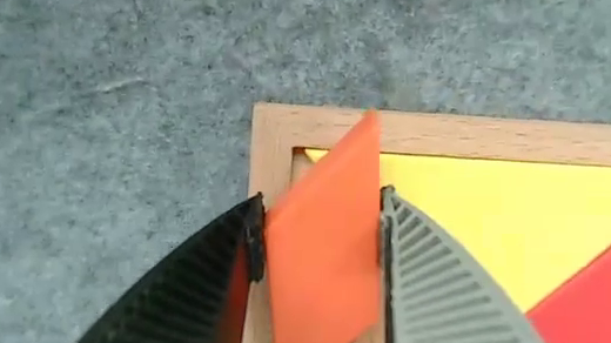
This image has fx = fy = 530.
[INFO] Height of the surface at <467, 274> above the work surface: 46 millimeters.
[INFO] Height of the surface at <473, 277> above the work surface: 47 millimeters.
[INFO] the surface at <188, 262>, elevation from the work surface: 38 millimeters.
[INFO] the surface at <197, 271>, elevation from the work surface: 40 millimeters.
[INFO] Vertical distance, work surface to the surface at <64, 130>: 0 millimeters.
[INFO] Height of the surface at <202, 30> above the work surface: 0 millimeters.
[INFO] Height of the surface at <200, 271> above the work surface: 39 millimeters.
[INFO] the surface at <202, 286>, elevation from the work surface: 43 millimeters.
